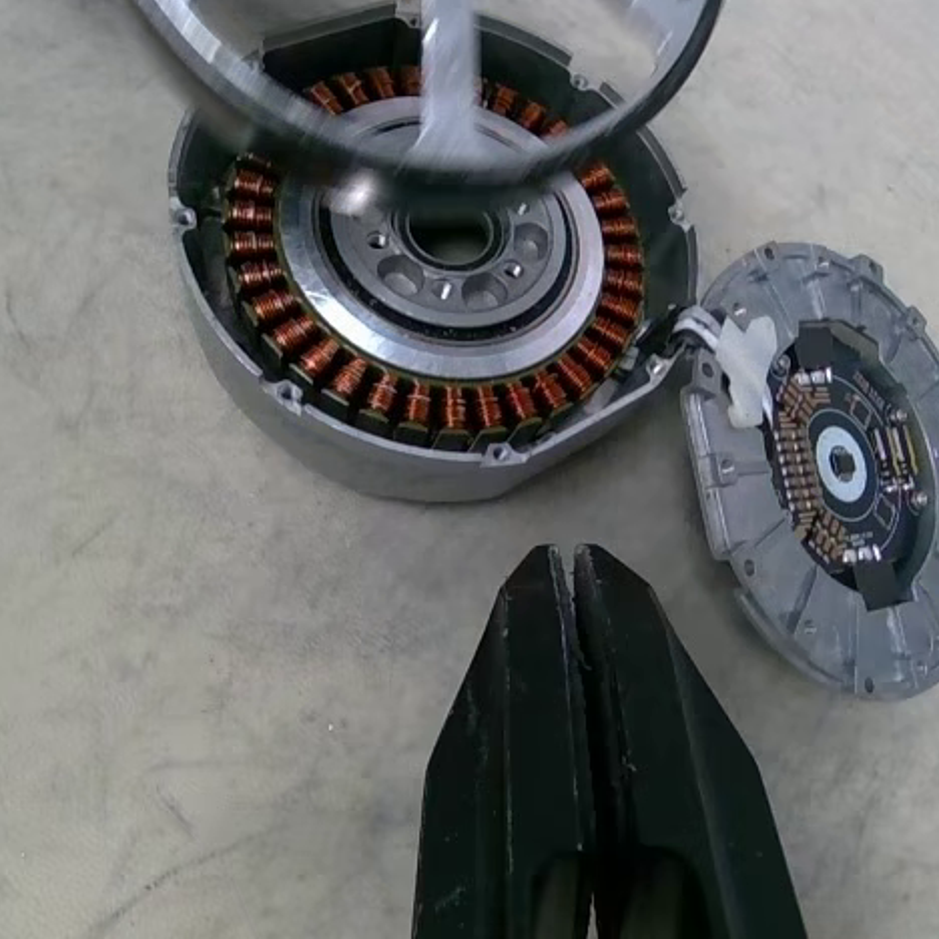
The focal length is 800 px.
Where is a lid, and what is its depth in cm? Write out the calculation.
Position in the image: (853, 518)
Endpoints: (780, 243), (901, 696)
Apparent span = sqrt((901 - 780)^2 + (696 - 243)^2) = 469 px
Real span ≈ 6.9 cm
Depth = focal length * real span / apparent span = 800 * 6.9 / 469 = 11.8 cm
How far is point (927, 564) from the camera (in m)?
0.121
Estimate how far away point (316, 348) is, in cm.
10.2
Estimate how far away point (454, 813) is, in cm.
6.2
